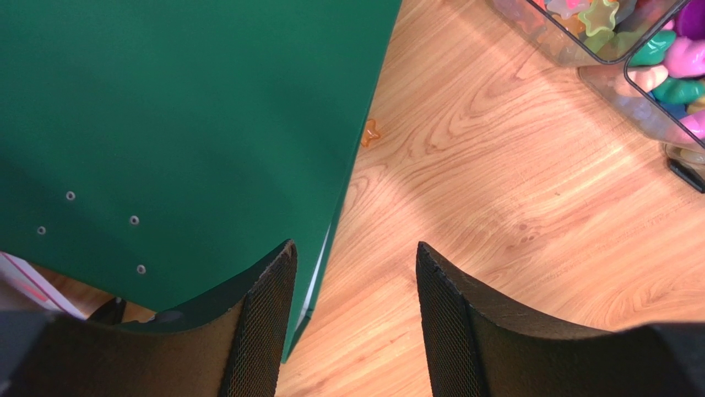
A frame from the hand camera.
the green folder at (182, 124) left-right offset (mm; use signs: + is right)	-118
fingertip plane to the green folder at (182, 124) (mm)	112
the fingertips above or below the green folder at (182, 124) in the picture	below
